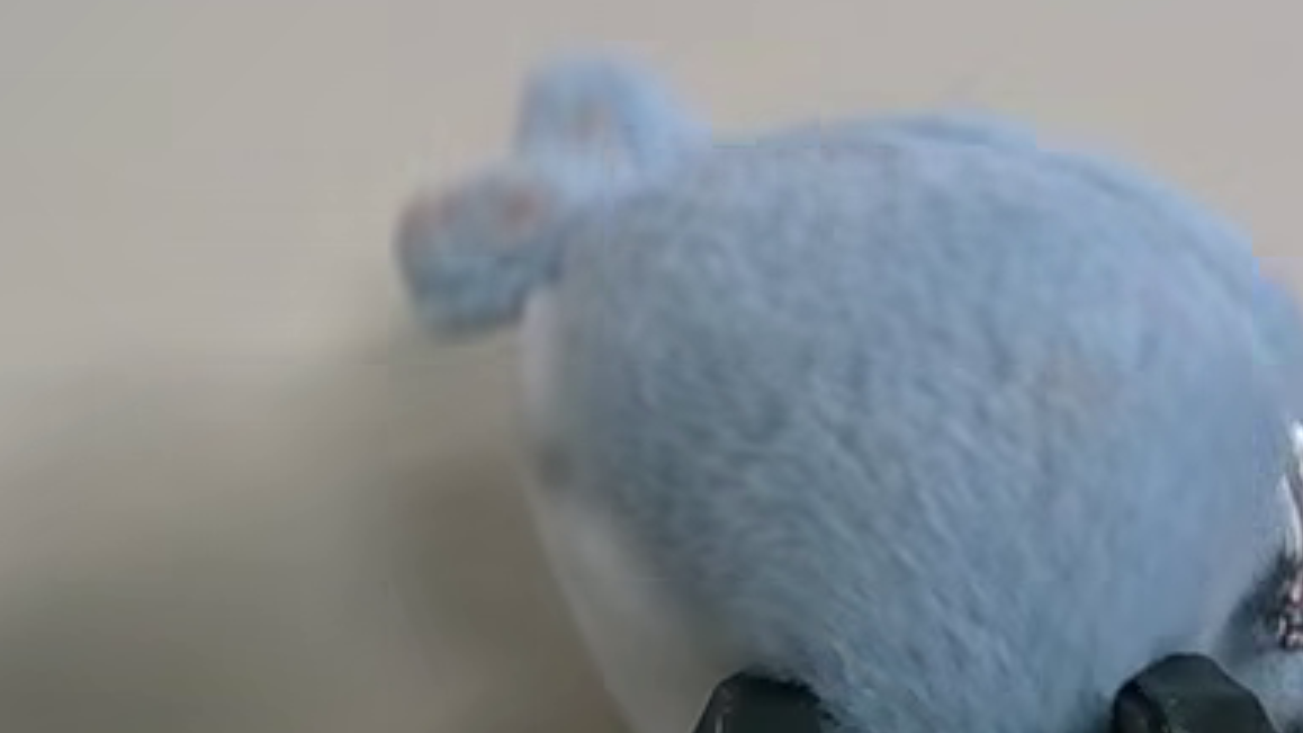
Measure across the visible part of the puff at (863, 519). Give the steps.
True size ≈ 5.8 cm
Endpoints: (627, 714), (1224, 223)
Apparent size = √((1224 − 627)² + (714 − 223)²) = 773 px
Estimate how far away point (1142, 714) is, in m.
0.084
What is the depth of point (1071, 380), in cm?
8.8
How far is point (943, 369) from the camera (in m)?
0.088
